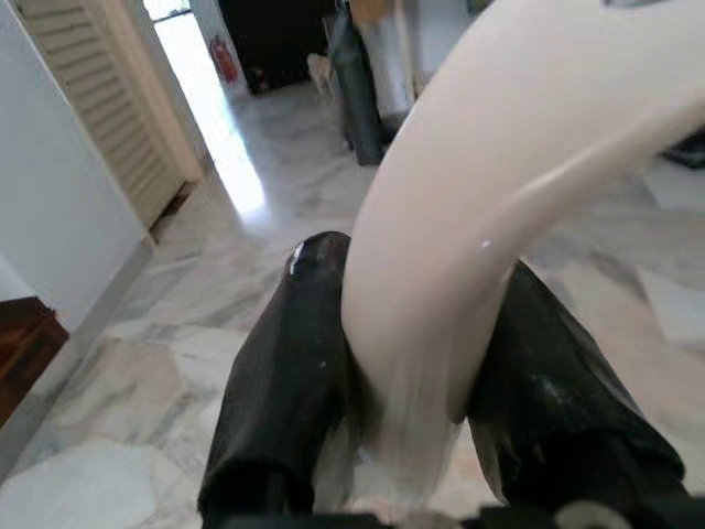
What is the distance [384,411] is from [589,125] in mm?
51

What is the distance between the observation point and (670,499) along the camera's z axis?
0.223 ft

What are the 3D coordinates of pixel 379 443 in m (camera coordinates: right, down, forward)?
(0.004, 0.030, 0.073)

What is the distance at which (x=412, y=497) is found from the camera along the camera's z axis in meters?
0.089

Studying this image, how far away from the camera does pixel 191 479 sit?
0.933m

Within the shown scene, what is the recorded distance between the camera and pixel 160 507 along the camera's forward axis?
0.901m

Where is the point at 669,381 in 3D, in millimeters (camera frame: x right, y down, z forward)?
(608, 238, 858)

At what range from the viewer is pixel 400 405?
2.57 inches

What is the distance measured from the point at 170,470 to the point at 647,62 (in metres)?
1.113

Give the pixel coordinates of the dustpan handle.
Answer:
[486, 187]

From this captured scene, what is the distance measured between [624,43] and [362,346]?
0.185ft

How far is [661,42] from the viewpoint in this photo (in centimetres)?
6.2

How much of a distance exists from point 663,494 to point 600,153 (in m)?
0.052

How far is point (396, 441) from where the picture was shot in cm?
7.3

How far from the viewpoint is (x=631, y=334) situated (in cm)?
95.3
